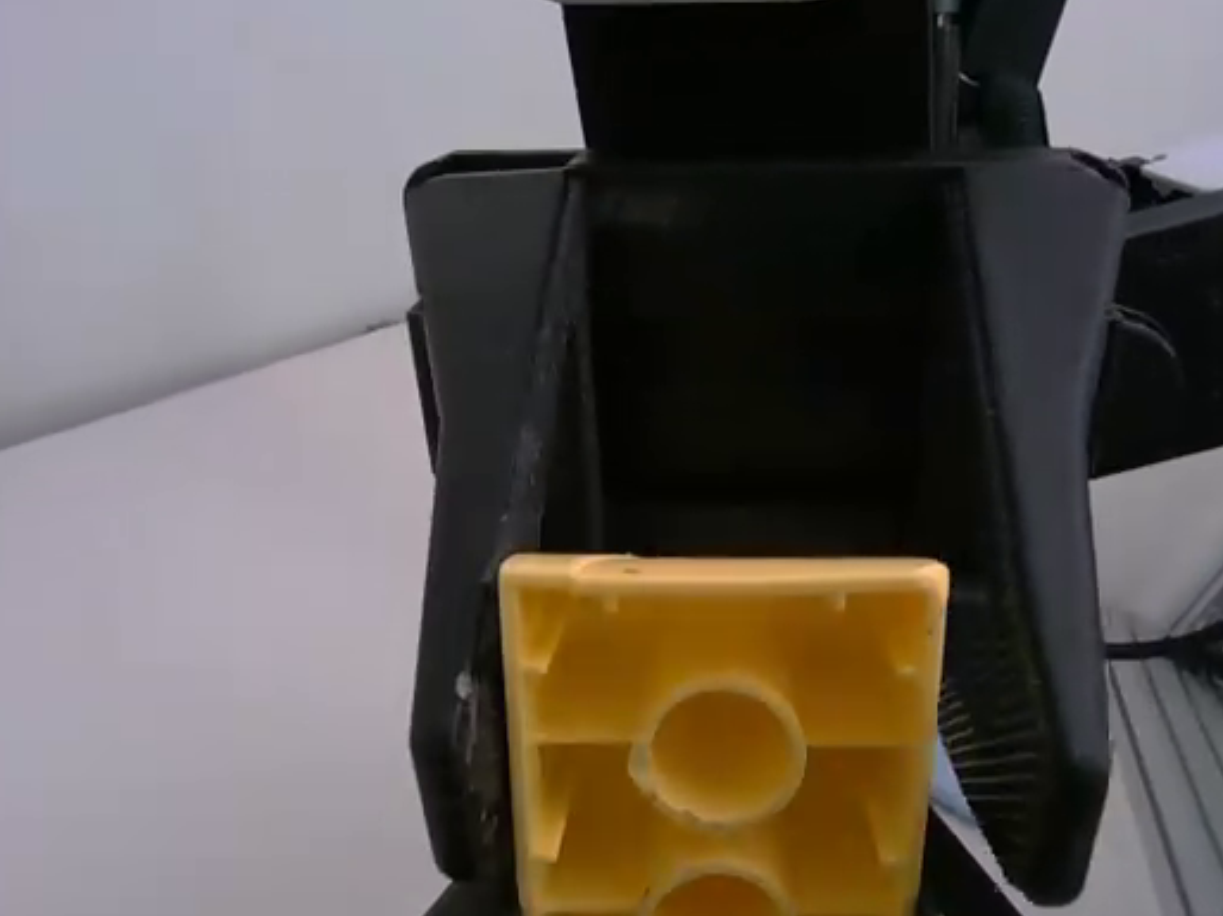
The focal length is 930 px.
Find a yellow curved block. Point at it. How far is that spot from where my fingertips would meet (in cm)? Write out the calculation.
Where the fingertips would meet: pixel (715, 857), depth ≈ 9.5 cm
Yellow curved block: pixel (724, 719), depth ≈ 7.3 cm
Forward = object depth − fingertip depth = 7.3 − 9.5 = -2.2 cm
Right of the fingertips ≈ 0.1 cm
Down from the fingertips ≈ -1.9 cm
Total distance = √(forward² + right² + down²) = √((-2.2)² + 0.1² + (-1.9)²) = 2.9 cm
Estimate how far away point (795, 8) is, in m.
0.12
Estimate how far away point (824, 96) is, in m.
0.13
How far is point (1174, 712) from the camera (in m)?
0.75
